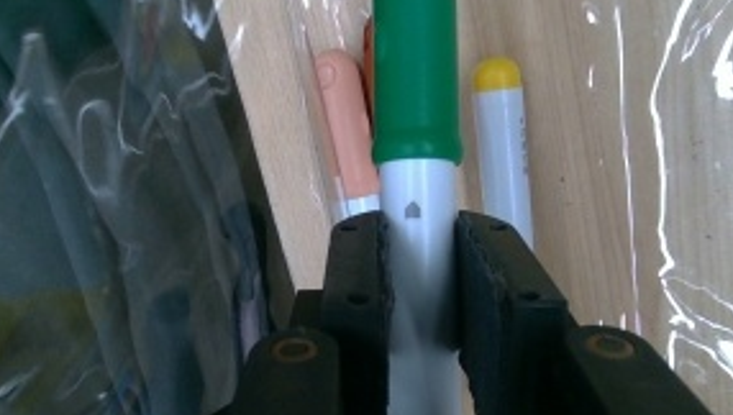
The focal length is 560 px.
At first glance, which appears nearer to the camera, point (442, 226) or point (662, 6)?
point (442, 226)

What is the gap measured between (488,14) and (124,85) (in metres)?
0.153

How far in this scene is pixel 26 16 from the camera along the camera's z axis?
0.749ft

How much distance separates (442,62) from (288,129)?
93mm

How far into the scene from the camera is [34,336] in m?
0.211

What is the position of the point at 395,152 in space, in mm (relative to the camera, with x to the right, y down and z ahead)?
(6, -11, 108)

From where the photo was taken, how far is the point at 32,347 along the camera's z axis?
21.0 centimetres

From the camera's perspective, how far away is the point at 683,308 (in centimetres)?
18.7

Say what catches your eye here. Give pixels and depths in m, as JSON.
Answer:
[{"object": "green-capped marker", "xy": [416, 103], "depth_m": 0.107}]

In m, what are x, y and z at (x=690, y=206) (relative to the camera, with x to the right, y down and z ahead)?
(0.106, 0.000, 0.180)

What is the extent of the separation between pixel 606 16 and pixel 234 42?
121 mm

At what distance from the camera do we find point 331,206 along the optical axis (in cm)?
19.6

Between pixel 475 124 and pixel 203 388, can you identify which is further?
pixel 203 388

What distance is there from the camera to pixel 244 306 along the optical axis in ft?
0.780

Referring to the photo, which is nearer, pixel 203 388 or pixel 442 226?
pixel 442 226

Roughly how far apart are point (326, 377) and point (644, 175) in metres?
0.152

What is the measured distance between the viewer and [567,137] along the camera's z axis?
18.1 cm

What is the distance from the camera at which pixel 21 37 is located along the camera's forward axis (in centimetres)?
22.6
